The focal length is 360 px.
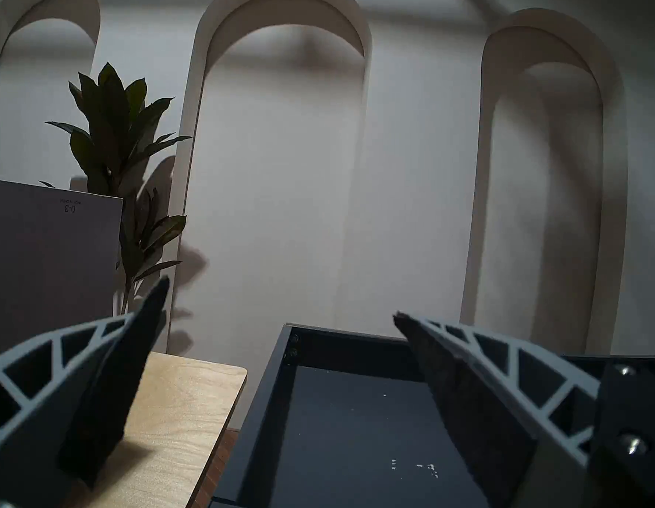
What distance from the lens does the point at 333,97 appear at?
1658mm

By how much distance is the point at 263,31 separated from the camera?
162.6 cm

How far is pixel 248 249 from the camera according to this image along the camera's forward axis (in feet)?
5.526

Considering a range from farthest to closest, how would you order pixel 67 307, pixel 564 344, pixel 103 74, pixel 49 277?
pixel 564 344, pixel 103 74, pixel 67 307, pixel 49 277

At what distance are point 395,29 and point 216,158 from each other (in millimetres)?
1012

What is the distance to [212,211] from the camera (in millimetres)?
1669

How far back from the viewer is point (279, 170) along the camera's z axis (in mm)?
1668

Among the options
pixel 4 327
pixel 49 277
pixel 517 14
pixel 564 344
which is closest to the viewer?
pixel 4 327

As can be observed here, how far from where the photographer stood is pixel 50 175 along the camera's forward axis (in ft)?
5.197

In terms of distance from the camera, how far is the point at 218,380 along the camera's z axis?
0.571 m

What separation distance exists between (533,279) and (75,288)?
75.36 inches

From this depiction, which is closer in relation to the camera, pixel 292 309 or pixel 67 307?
pixel 67 307

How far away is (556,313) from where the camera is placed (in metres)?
1.767

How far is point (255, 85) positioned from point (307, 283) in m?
0.992

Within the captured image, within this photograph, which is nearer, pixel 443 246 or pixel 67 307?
pixel 67 307

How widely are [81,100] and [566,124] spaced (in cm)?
221.6

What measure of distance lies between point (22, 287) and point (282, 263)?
1.475 meters

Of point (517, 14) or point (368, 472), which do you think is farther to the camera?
point (517, 14)

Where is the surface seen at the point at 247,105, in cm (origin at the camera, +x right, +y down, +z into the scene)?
(-37.6, -71.3, 164.5)

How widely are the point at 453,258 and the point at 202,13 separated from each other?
1.550m

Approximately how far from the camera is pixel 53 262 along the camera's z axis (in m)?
0.242

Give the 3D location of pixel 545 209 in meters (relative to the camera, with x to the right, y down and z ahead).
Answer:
(1.070, -0.205, 1.744)

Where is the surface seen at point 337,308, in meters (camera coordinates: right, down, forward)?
(0.048, 0.238, 1.577)
